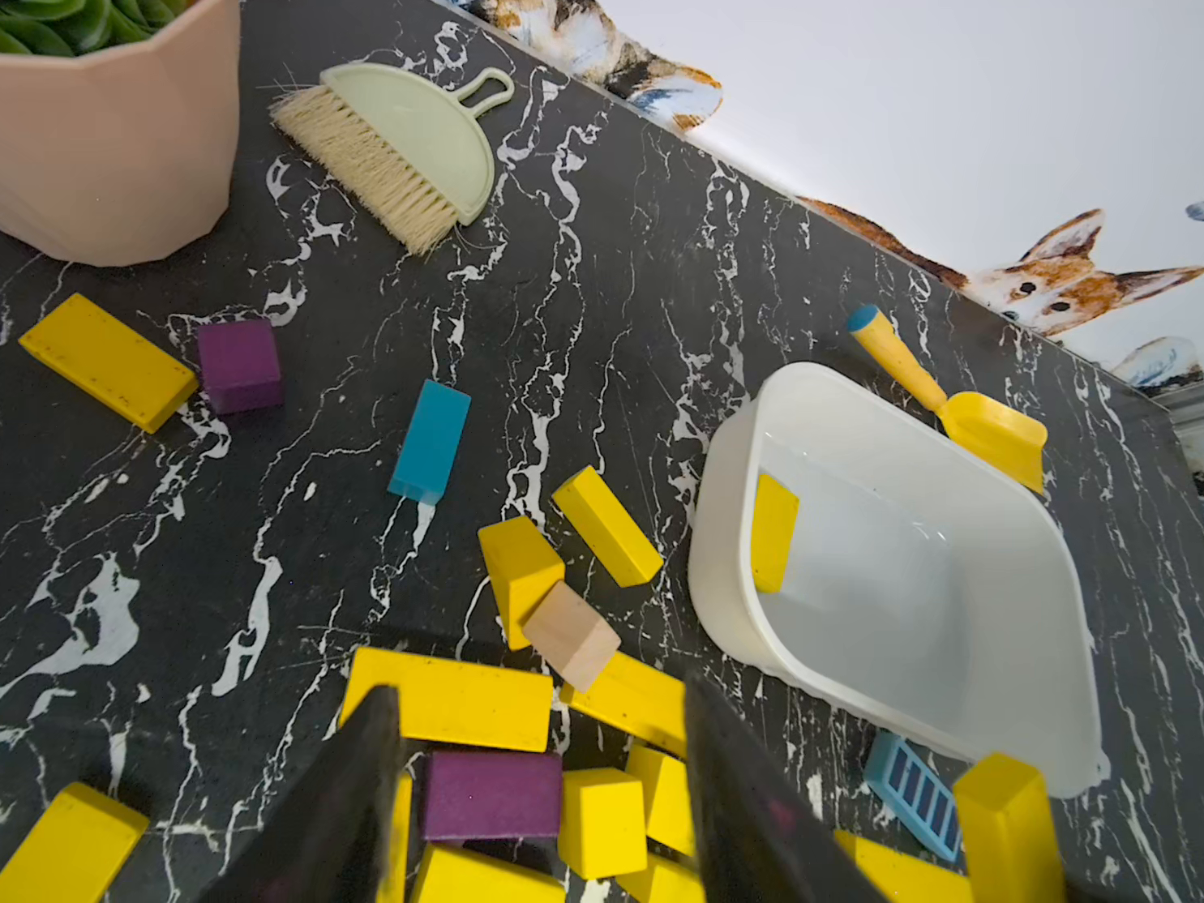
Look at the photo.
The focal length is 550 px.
Q1. how long the purple block is?
a: 2.8 centimetres b: 5.8 centimetres
A1. b

Q2. distance between the purple block at [490, 794] and the yellow cube at [601, 820]?
a: 20.1 centimetres b: 2.3 centimetres c: 4.7 centimetres d: 9.7 centimetres
A2. c

